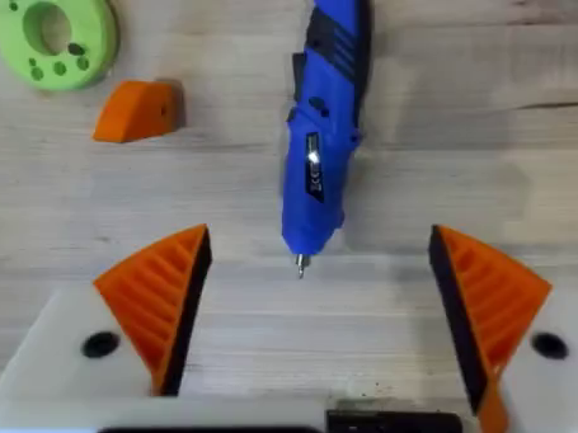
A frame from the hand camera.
* **required jaw opening for the wedge located at (139,111):** 0.042 m
* **closest between the disc located at (57,41) and the wedge located at (139,111):** the wedge
* **the disc located at (57,41)–the wedge located at (139,111) distance:** 0.122 m
